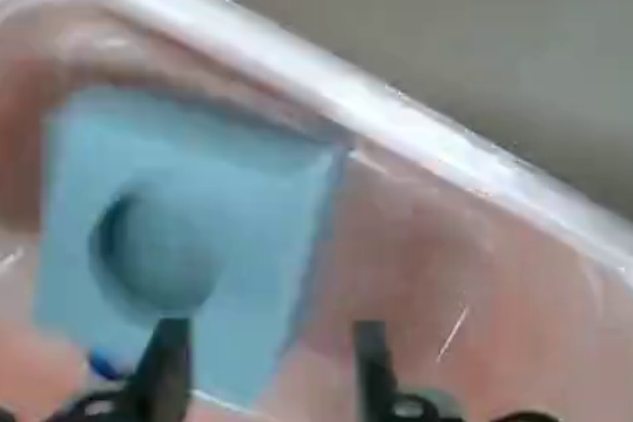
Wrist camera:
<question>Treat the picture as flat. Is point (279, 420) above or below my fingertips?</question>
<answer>below</answer>
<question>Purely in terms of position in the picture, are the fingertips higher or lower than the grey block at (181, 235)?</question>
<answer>lower</answer>
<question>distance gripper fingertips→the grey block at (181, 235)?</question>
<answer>124 mm</answer>
